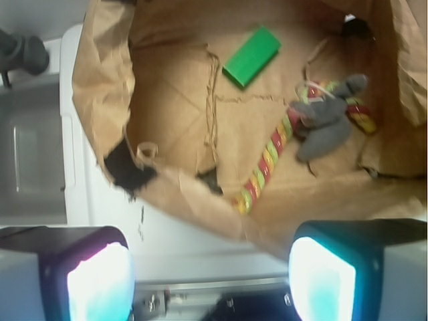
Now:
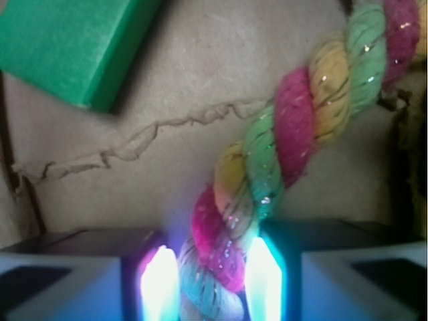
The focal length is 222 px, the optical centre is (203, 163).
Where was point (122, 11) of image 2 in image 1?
[255, 71]
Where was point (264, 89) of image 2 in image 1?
[279, 95]
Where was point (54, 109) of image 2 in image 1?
[229, 85]
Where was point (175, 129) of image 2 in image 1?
[256, 98]
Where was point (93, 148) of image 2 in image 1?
[236, 97]
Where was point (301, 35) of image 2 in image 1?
[292, 85]
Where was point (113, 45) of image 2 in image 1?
[252, 77]
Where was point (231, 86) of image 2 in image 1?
[272, 92]
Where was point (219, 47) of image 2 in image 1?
[271, 82]
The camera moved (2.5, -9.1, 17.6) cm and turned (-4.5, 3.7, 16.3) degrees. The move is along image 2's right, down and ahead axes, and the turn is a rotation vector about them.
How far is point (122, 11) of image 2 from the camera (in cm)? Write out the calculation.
In image 1: (255, 71)
Lens distortion: too large to triangulate
Depth ~ 4.2 cm
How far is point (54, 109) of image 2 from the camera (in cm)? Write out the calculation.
In image 1: (229, 85)
Lens distortion: too large to triangulate
Depth ~ 5.6 cm
